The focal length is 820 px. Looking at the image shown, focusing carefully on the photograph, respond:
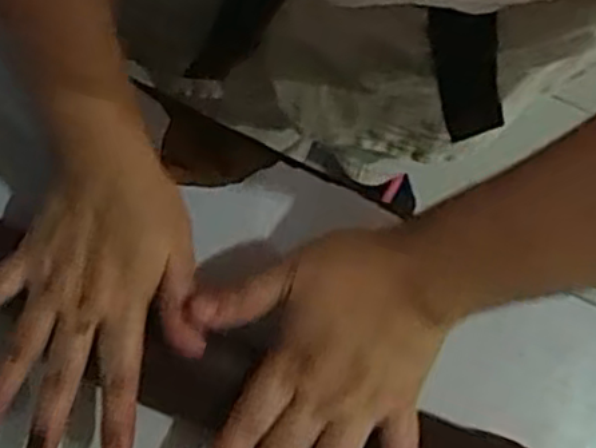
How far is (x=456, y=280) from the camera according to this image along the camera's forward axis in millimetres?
435

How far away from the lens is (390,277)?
44.7cm

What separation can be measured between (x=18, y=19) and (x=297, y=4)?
15.2cm

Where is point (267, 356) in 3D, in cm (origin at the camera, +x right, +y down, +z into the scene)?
(-1.8, 7.2, 46.1)

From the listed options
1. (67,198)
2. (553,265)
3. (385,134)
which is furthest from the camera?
(385,134)

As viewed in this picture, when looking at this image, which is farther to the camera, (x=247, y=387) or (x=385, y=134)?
(x=385, y=134)

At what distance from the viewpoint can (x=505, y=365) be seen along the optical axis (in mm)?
552

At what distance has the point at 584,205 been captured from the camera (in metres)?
0.404

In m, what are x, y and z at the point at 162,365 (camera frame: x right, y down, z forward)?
(-0.077, 0.080, 0.467)

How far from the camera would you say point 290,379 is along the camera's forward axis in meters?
0.459

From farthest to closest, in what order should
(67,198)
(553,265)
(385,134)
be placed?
(385,134), (67,198), (553,265)

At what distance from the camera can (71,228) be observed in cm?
45.5

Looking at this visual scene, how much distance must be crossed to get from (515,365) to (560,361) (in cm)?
2.6

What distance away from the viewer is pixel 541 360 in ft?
1.803

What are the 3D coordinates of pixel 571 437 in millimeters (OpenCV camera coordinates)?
(157, 125, 534)

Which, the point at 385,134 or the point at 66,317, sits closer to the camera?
the point at 66,317

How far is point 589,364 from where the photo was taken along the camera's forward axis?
54.3 cm

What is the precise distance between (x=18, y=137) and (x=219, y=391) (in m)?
0.213

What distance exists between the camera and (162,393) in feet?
1.534

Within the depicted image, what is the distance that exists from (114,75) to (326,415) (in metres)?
0.216

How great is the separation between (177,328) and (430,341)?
13.5 cm

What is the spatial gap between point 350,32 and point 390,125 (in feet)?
0.653

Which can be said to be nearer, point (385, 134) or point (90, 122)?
point (90, 122)
